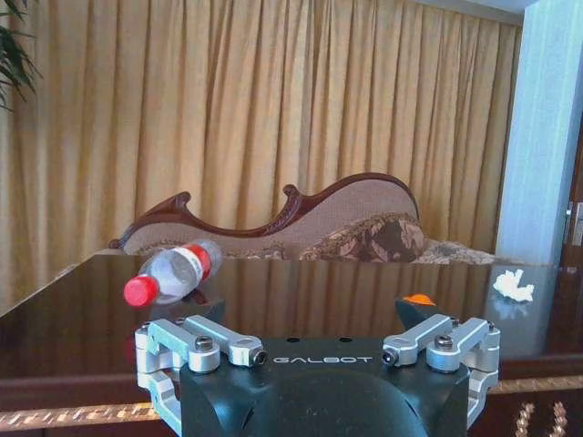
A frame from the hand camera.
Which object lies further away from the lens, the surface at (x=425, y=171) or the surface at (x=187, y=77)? the surface at (x=425, y=171)
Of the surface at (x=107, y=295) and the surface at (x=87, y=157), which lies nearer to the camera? the surface at (x=107, y=295)
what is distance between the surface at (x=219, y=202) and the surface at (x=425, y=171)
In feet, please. 5.3 feet
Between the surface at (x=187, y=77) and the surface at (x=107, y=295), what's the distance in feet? 6.9 feet
